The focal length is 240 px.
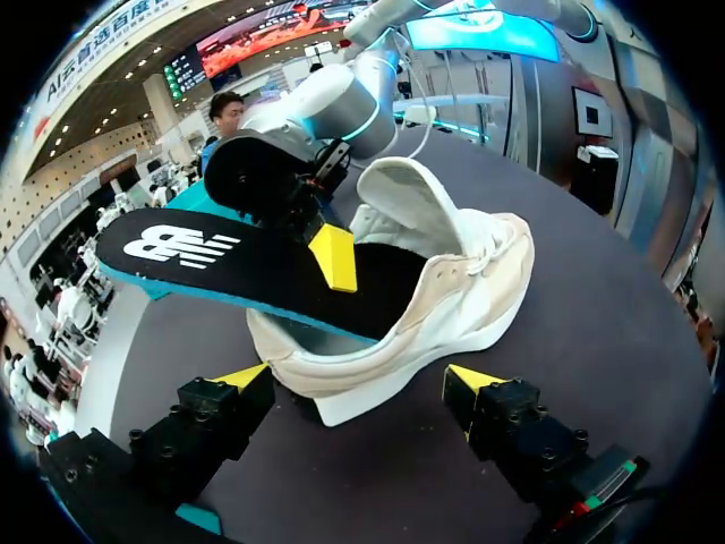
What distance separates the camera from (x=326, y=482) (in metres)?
0.139

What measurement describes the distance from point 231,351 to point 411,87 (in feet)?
17.602

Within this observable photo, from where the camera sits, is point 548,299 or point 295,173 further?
point 548,299

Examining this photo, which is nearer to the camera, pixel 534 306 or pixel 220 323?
pixel 534 306

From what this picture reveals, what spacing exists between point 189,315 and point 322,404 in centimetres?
32.5

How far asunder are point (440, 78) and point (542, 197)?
474.1 centimetres

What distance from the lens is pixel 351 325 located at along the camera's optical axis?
12.5 cm

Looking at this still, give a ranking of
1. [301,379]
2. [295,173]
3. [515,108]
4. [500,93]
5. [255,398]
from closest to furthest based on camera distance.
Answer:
1. [255,398]
2. [301,379]
3. [295,173]
4. [515,108]
5. [500,93]

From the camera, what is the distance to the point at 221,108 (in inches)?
34.28

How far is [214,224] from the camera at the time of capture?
0.354ft

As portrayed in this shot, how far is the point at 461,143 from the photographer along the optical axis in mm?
599

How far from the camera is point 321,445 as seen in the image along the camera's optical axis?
0.165m

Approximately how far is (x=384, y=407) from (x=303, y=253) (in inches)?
5.53

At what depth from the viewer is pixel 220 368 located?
9.63 inches

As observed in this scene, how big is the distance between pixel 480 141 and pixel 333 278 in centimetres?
340.9

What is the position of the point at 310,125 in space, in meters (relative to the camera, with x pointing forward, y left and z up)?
(0.241, 0.059, 0.182)

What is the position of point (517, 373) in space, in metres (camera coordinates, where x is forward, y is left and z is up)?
(0.164, -0.136, -0.083)

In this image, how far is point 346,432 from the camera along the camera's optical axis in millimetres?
171

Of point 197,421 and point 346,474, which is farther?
point 346,474

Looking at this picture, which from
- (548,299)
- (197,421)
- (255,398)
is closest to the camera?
(197,421)

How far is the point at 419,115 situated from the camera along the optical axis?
1.466 metres

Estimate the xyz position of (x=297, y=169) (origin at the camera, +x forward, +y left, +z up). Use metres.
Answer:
(0.178, 0.051, 0.089)

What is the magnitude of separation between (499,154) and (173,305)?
0.841 metres
